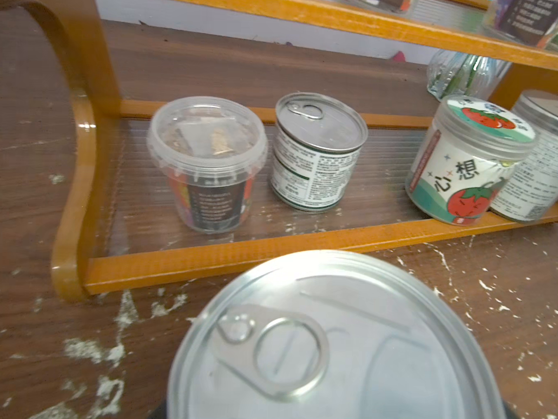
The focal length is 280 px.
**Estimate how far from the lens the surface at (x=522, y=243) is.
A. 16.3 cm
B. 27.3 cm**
B

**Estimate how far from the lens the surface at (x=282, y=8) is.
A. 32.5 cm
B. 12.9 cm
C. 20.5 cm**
B

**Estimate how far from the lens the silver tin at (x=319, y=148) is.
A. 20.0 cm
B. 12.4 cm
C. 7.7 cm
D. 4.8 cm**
A

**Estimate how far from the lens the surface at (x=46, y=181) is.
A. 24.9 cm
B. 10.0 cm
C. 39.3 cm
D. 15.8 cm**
A

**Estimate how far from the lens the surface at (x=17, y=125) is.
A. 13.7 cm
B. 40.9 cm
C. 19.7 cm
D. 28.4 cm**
D

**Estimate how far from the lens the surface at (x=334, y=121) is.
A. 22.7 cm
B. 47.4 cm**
A

